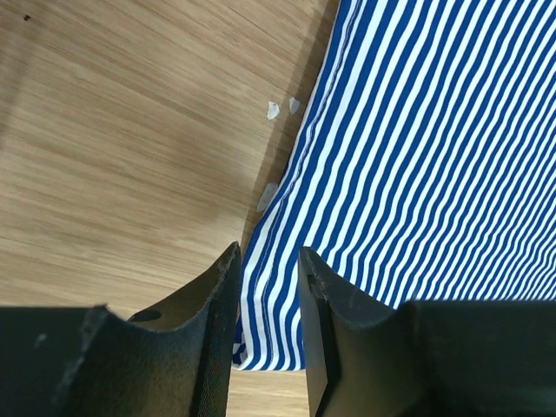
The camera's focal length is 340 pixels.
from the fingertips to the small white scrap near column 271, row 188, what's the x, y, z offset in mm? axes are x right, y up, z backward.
(0, 29, -20)
